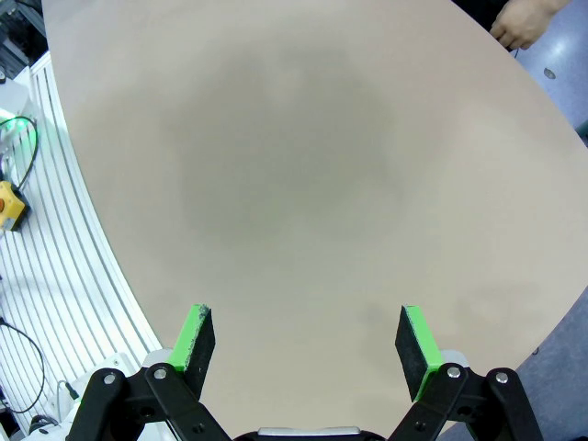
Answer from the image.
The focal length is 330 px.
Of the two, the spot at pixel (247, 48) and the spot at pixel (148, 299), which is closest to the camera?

spot at pixel (148, 299)

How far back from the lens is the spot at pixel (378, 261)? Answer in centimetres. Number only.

33.1

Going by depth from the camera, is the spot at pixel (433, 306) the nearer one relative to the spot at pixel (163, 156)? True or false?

True

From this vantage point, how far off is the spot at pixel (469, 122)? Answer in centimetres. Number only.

35.2

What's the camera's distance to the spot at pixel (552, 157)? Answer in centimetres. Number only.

33.5

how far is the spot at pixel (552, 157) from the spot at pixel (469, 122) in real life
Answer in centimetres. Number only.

13.1

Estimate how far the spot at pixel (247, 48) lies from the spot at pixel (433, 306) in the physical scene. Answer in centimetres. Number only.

39.0

